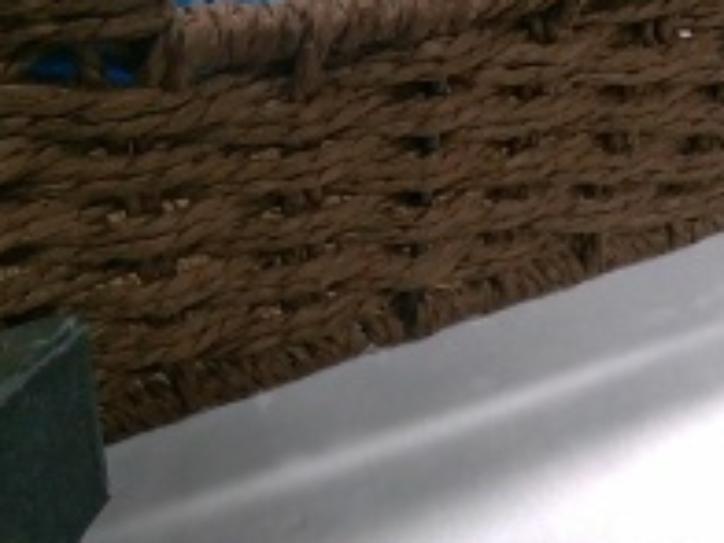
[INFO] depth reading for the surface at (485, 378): 6.5 inches
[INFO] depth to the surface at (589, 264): 6.8 inches
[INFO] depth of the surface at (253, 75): 4.6 inches
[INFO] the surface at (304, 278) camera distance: 5.5 inches
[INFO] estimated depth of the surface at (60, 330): 3.3 inches
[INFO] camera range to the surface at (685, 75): 5.9 inches
